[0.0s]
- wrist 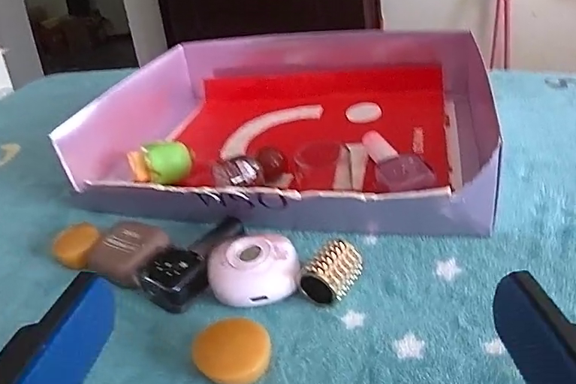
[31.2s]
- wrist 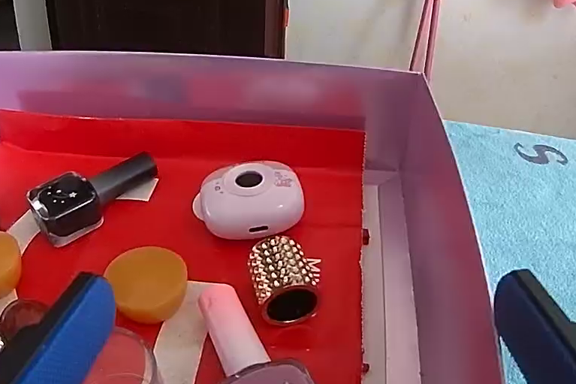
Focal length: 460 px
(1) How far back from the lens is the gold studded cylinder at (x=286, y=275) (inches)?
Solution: 6.8
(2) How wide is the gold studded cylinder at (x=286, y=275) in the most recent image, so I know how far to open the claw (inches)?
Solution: 1.1
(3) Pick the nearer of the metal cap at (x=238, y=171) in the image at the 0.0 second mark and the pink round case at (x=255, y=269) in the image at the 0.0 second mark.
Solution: pink round case
